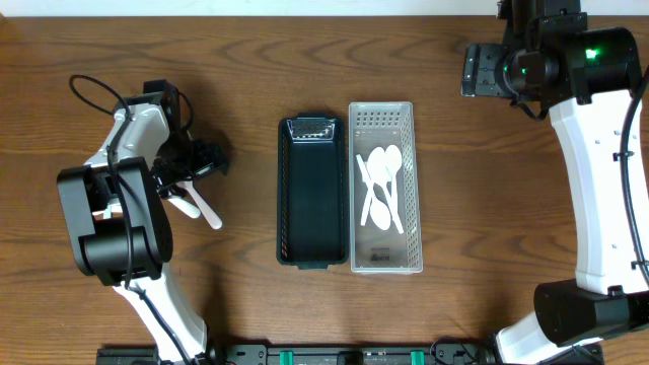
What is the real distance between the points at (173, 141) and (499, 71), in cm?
50.3
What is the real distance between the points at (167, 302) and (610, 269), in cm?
49.1
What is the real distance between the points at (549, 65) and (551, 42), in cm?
2.4
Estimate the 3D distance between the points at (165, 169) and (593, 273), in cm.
69.4
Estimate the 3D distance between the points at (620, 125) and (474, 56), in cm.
24.2
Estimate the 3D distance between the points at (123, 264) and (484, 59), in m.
0.502
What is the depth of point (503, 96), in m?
0.601
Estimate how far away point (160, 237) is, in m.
0.528
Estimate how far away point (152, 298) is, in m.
0.567
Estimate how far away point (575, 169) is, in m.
0.439
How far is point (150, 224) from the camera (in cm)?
50.7
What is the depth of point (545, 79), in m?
0.431
